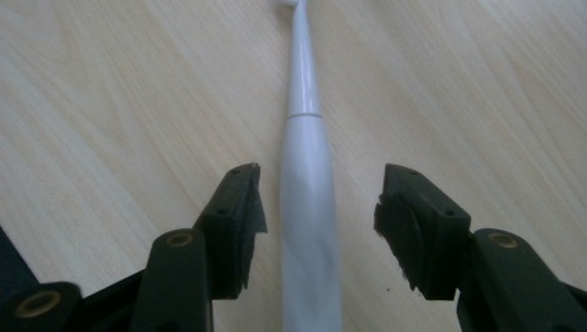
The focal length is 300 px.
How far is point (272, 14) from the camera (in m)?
0.159
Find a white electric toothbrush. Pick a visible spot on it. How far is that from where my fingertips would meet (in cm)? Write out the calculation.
Where the fingertips would meet: at (316, 183), depth ≈ 11.2 cm
White electric toothbrush: at (309, 228), depth ≈ 12.7 cm
Ahead = object depth - fingertip depth = 12.7 - 11.2 = 1.5 cm
Right of the fingertips ≈ -0.2 cm
Down from the fingertips ≈ 2.0 cm
Distance = sqrt(ahead^2 + right^2 + down^2) = sqrt(1.5^2 + (-0.2)^2 + 2.0^2) = 2.5 cm
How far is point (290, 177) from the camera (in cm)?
13.2
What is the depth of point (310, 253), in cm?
12.5
